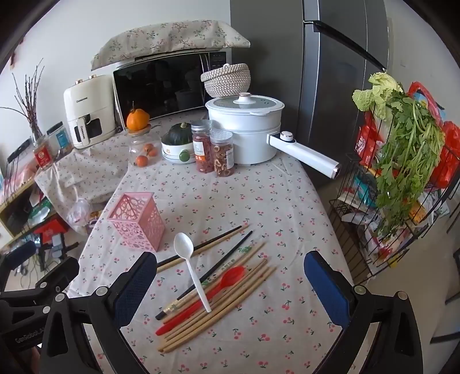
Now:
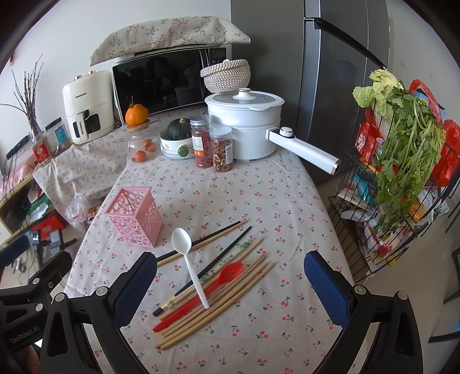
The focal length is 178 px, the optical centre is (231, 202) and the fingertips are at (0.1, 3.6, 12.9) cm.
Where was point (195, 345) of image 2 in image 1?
[197, 348]
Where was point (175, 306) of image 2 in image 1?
[178, 309]
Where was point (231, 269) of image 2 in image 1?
[233, 273]
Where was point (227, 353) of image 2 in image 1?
[229, 355]
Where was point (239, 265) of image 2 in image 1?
[240, 269]
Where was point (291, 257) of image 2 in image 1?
[292, 261]
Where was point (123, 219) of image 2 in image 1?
[125, 224]
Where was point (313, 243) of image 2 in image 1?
[314, 246]
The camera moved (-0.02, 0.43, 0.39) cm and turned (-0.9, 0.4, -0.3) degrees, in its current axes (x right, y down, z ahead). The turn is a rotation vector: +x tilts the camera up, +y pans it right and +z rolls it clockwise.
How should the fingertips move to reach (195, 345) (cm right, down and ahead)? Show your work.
Match in image 1: (197, 348)
Lens distortion: too large to triangulate
Estimated depth: about 19.1 cm
Right of the camera: about -5.3 cm
Down from the camera: about 20.6 cm
Offset = (right, down, depth) - fingertips = (-5.3, 20.6, 19.1) - (0.1, 3.6, 12.9) = (-5.4, 17.0, 6.2) cm
Between the fingers? no
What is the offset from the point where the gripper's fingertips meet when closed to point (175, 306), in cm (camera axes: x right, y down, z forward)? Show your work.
Match in image 1: (178, 309)
Lens distortion: too large to triangulate
Estimated depth: about 23.3 cm
Right of the camera: about -8.7 cm
Down from the camera: about 16.2 cm
Offset = (right, down, depth) - fingertips = (-8.7, 16.2, 23.3) - (0.1, 3.6, 12.9) = (-8.8, 12.6, 10.4) cm
Between the fingers? no
